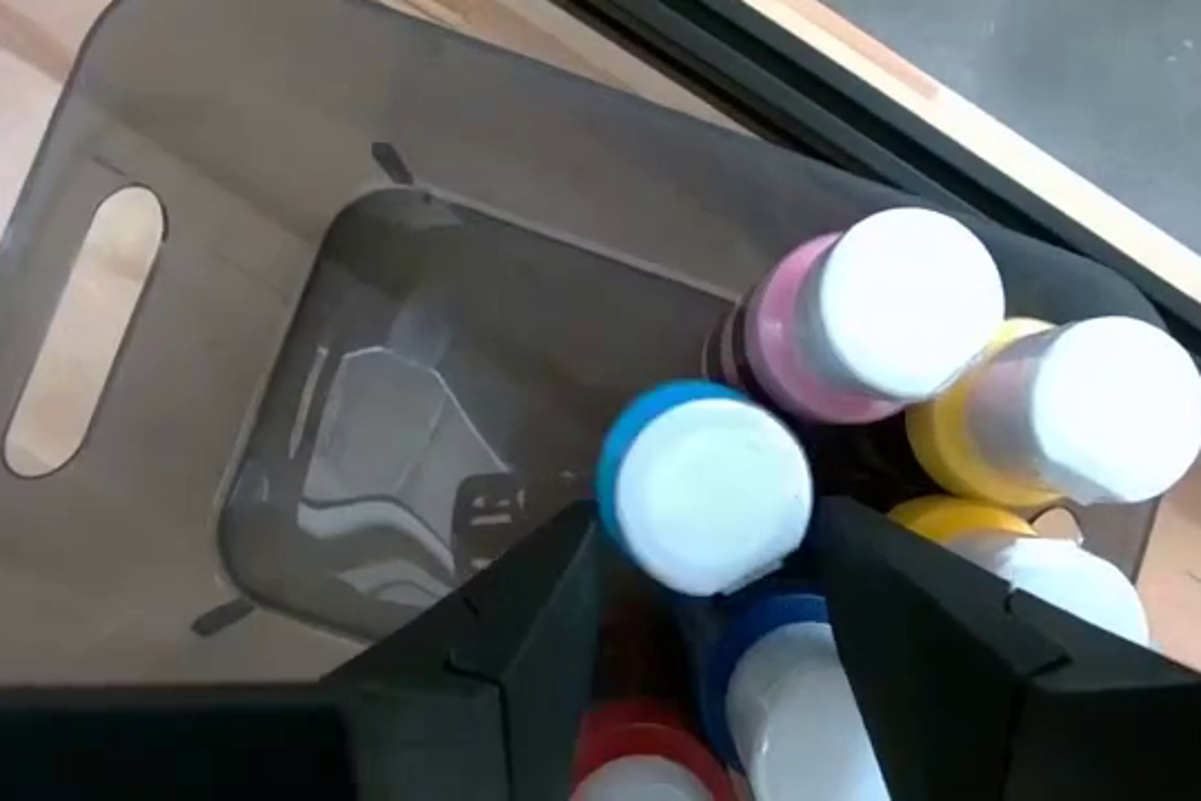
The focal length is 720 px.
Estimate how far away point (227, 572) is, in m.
0.195
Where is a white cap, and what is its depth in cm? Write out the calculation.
Position in the image: (706, 490)
Opposite edges: (624, 537), (799, 450)
Span in pixels = sqrt((799 - 624)^2 + (537 - 450)^2) = 195 px
Real span: about 2.7 cm
Depth = focal length * real span / span in pixels = 720 * 2.7 / 195 = 10.0 cm
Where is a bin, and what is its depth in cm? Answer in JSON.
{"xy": [174, 292], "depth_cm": 19.8}
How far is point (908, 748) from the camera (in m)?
0.077
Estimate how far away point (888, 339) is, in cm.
10.2
